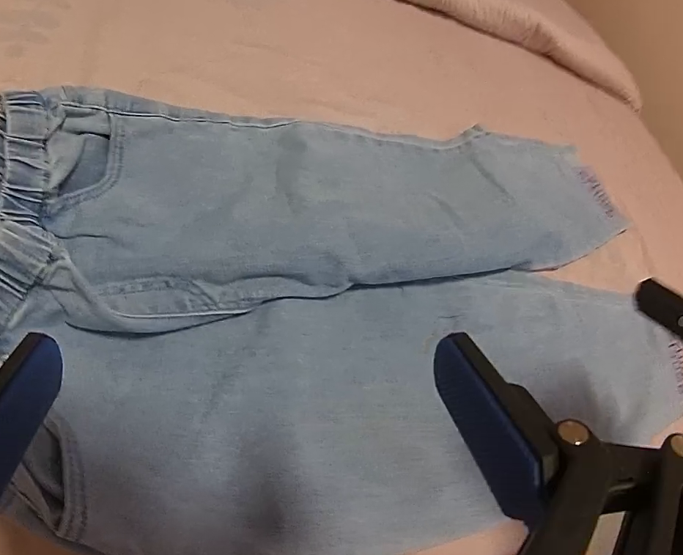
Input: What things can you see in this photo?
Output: A pair of light blue denim pants, a pale pink sheet-like cloth under them, and parts of a gripper.
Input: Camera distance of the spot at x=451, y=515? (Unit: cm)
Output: Approximately 23.8 cm
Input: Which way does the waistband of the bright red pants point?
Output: The pants are light blue rather than bright red, and their waistband is at the left side of the photo.
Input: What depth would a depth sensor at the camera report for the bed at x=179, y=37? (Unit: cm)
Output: Approximately 37.6 cm
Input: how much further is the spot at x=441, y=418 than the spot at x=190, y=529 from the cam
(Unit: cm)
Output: Approximately 8.9 cm
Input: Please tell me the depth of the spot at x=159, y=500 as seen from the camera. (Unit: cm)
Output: Approximately 18.2 cm
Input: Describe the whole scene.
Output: A pair of light blue denim pants with a gathered elastic waistband lies spread out on a pale pinkish cloth surface that looks like a bed. The waistband is at the left and the legs stretch to the right, with one leg lying above the other in the view. Dark gripper fingers with blue pads reach in from the lower edges of the photo.
